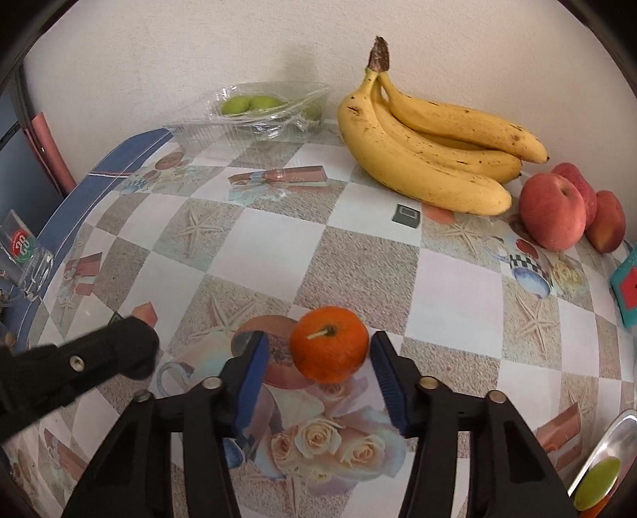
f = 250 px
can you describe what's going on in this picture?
a black gripper with two fingers is reaching over a table covered with a checkered cloth printed with starfish and roses. various fruits are set out on the table, some loose and some in containers. there's a plain pale wall behind it all.
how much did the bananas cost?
there's no way to tell the price of the bananas from the photo.
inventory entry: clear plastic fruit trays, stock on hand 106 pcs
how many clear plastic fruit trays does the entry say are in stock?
106 pcs
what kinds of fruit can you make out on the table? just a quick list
bananas, peaches, an orange citrus fruit, some green fruit
When you look at this picture and think about how far things are from the camera, which would you say is nearer, the orange at pixel (x=329, y=344) or point (x=178, y=169)?
The orange at pixel (x=329, y=344)
How long would a straight line from point (x=178, y=169) to the orange at pixel (x=329, y=344) be? I need it in mm.
268 mm
Distance from point (x=164, y=120) to point (x=379, y=275)? I need it in mm.
503 mm
